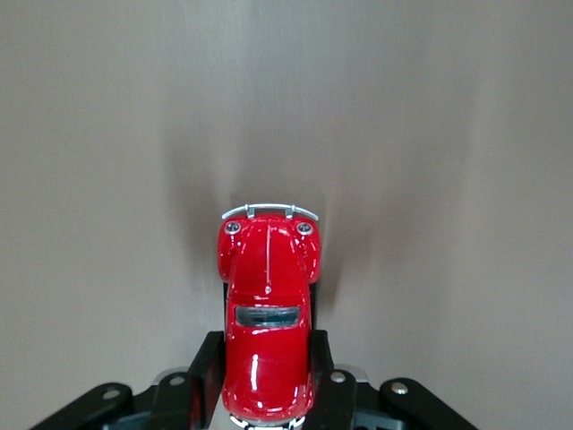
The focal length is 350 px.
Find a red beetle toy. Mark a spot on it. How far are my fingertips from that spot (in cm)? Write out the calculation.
Where the fingertips would meet: at (267, 350), depth ≈ 16.4 cm
Red beetle toy: at (269, 248), depth ≈ 13.9 cm
Ahead = object depth − fingertip depth = 13.9 − 16.4 = -2.5 cm
Right of the fingertips ≈ 0.3 cm
Down from the fingertips ≈ -5.0 cm
Straight-line distance = √(ahead² + right² + down²) = √((-2.5)² + 0.3² + (-5.0)²) = 5.6 cm
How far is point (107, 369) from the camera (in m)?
0.18
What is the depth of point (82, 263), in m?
0.17
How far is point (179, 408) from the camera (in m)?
0.10
